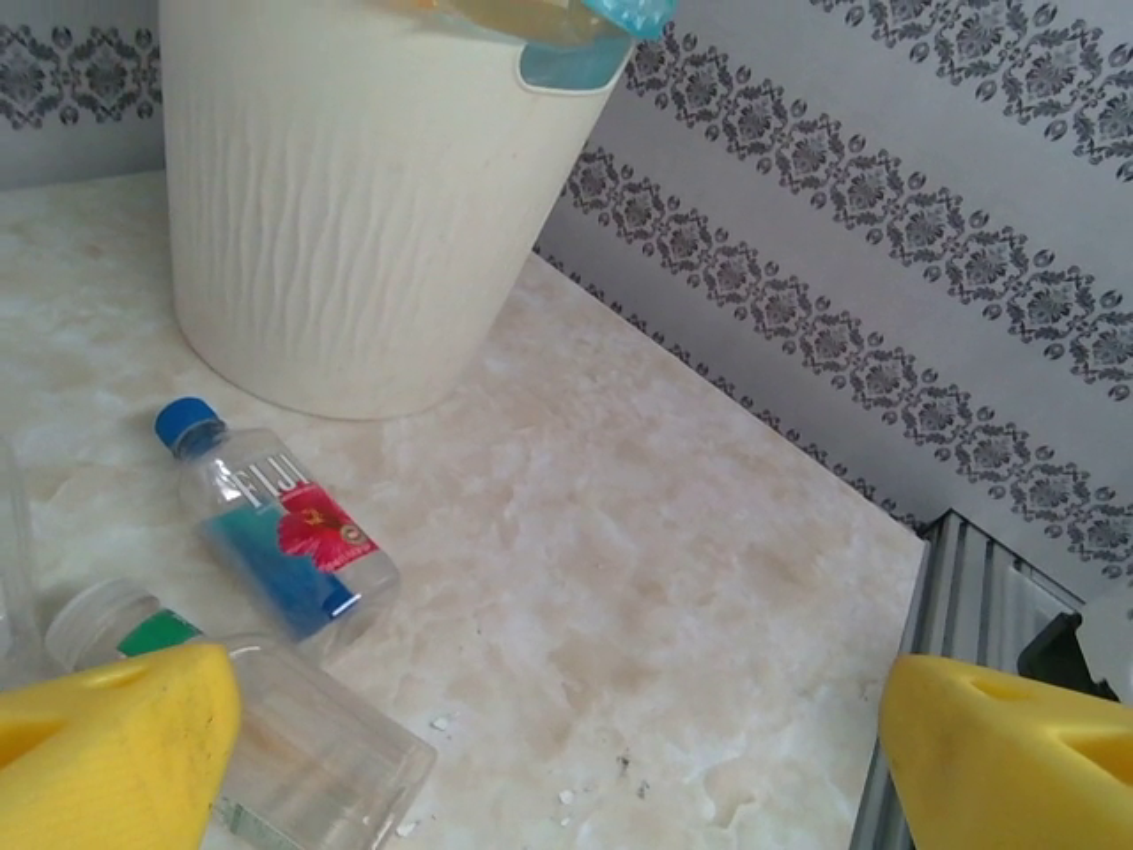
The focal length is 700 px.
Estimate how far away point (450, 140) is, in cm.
33.0
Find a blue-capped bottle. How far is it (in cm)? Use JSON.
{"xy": [328, 583], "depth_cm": 32.1}
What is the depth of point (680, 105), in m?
0.662
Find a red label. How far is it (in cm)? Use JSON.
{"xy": [316, 530], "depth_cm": 33.2}
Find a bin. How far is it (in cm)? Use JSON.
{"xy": [372, 154], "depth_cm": 32.8}
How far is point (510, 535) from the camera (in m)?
0.452
